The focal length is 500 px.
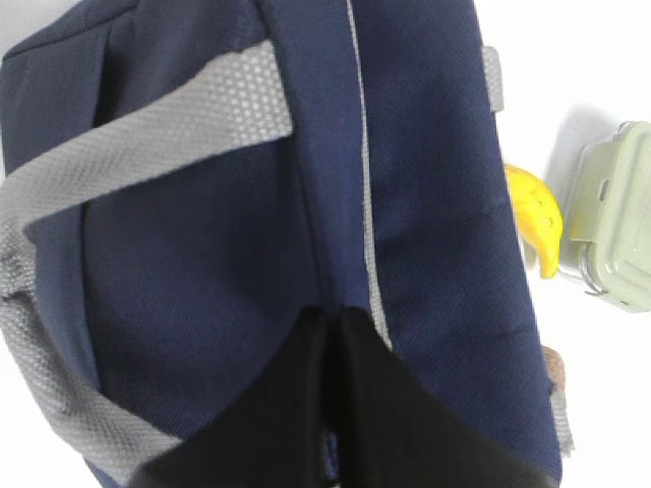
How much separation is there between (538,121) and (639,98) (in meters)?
0.12

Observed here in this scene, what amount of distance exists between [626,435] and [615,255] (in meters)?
0.19

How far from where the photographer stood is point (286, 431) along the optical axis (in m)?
0.07

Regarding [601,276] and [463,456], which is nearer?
[463,456]

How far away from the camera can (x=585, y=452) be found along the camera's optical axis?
0.43 meters

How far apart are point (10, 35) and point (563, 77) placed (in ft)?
1.31

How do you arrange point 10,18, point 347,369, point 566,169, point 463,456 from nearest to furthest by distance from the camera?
point 463,456
point 347,369
point 10,18
point 566,169

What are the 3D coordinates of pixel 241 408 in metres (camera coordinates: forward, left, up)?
(0.074, 0.012, -0.027)

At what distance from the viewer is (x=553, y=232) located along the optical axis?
0.37 metres

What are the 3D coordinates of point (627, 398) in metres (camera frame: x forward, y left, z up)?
(0.444, -0.265, -0.150)

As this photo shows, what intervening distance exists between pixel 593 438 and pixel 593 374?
0.06 m

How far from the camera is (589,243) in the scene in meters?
0.36

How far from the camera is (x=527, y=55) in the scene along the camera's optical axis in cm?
40.8

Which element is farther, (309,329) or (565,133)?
(565,133)

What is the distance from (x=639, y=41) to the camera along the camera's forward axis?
45.0 centimetres

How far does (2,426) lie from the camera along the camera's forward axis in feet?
0.93

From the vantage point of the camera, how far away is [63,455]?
29.3 centimetres
